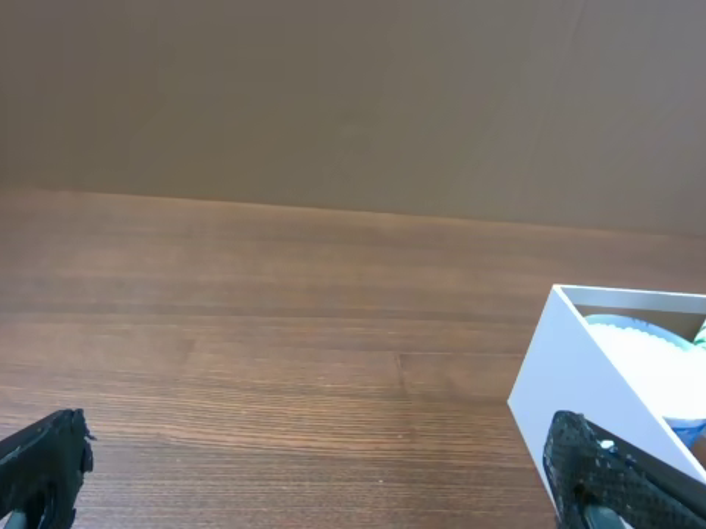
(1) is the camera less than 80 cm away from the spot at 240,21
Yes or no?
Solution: yes
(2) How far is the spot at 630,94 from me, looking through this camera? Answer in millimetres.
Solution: roughly 573 mm
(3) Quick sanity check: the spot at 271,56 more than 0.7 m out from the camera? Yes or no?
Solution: no
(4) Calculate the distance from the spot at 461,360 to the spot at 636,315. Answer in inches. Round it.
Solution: roughly 5 in
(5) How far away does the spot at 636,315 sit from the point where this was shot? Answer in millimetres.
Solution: roughly 316 mm
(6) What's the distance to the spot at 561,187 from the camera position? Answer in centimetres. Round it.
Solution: roughly 63 cm
